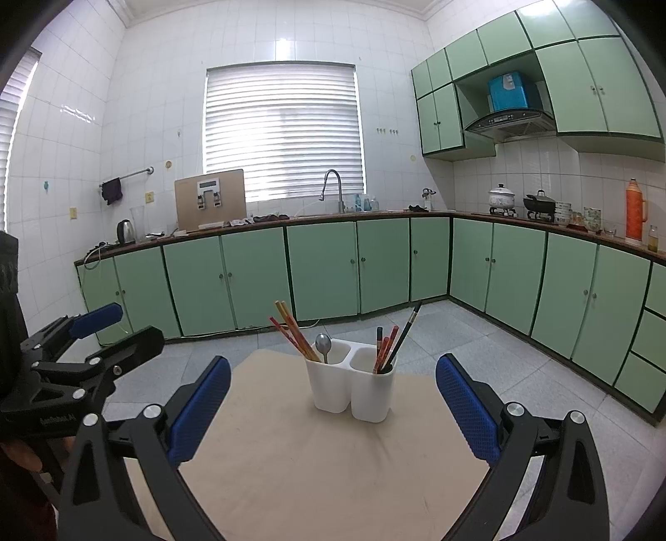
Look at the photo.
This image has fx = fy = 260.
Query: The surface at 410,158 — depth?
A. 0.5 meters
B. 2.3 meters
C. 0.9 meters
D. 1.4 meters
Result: B
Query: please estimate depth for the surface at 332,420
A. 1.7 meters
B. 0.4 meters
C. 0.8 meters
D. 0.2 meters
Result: B
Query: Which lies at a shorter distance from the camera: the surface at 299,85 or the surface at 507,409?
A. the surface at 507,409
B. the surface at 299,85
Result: A
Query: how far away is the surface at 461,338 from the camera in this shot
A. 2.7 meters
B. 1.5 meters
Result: B
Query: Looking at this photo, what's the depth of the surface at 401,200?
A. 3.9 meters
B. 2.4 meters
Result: B
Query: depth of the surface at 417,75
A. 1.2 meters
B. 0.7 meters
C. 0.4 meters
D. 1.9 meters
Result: D
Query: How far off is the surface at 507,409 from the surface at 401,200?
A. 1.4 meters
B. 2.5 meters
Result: B
